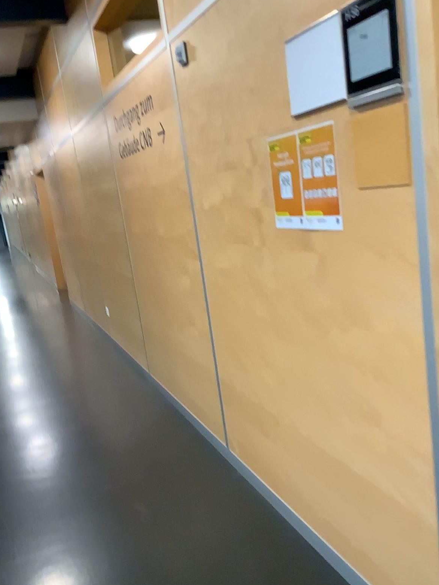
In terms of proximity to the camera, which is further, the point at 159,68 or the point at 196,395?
the point at 196,395

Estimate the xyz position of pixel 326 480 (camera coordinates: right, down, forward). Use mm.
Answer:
(375, 660, 2086)

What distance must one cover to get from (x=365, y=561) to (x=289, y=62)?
1.59 m

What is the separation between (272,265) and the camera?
7.13 feet

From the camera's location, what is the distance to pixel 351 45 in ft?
4.81

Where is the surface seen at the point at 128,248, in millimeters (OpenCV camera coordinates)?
(-664, -319, 4398)

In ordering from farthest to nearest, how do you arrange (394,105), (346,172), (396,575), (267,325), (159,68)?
(159,68), (267,325), (396,575), (346,172), (394,105)

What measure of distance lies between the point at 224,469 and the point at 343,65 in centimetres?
214

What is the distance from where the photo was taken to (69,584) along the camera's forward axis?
88.8 inches

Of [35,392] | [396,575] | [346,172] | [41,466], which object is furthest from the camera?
[35,392]

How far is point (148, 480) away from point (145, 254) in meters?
1.50

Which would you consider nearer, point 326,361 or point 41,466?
point 326,361

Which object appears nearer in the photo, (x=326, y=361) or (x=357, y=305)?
(x=357, y=305)

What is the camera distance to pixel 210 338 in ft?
9.76

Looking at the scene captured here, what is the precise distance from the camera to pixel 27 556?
248 centimetres

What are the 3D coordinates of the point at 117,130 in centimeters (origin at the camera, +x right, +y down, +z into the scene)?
(-64, -102, 381)

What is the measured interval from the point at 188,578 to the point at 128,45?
307 cm

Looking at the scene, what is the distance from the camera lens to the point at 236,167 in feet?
7.52

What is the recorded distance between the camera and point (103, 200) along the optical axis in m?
4.86

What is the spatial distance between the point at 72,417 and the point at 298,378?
2377 millimetres

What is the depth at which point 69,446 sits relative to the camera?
360 cm

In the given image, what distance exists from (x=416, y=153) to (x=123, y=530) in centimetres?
203

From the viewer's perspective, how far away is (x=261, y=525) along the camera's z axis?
2494 mm
